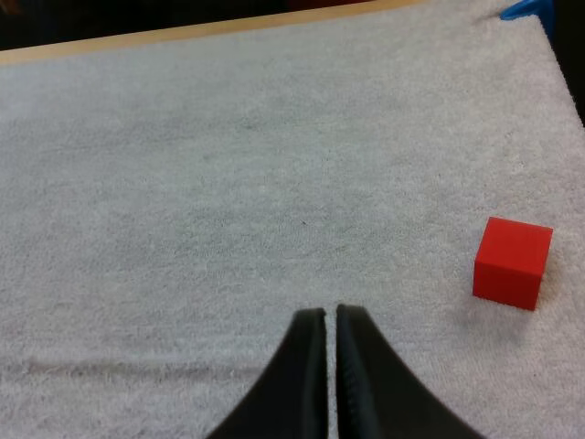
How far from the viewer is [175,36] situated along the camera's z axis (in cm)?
70.4

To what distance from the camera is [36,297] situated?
17.01 inches

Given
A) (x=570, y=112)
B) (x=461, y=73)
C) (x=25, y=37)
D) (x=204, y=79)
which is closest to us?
(x=570, y=112)

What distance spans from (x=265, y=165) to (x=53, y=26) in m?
0.500

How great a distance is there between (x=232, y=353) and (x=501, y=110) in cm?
31.7

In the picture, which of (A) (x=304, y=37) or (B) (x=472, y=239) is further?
(A) (x=304, y=37)

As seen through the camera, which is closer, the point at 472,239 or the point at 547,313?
the point at 547,313

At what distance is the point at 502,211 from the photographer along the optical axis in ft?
1.382

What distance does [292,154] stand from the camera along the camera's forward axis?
0.508 metres

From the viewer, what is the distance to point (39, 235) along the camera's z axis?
48.3 centimetres

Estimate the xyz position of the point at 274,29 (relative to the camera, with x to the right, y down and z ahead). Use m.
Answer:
(-0.029, -0.237, 0.668)

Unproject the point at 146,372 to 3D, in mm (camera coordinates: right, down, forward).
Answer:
(-103, 98, 380)

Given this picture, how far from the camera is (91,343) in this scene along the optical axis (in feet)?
1.307

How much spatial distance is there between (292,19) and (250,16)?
7.0cm

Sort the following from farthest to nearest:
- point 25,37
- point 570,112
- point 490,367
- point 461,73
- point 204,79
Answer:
point 25,37
point 204,79
point 461,73
point 570,112
point 490,367

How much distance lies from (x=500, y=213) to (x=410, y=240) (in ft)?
0.230

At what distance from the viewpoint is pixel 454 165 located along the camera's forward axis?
1.518 ft

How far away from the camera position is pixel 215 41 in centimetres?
67.2

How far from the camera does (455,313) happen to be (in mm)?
370

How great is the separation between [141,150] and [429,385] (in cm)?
35.6

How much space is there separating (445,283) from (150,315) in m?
0.214

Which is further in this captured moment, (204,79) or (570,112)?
(204,79)

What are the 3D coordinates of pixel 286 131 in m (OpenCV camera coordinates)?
(-0.012, -0.092, 0.531)
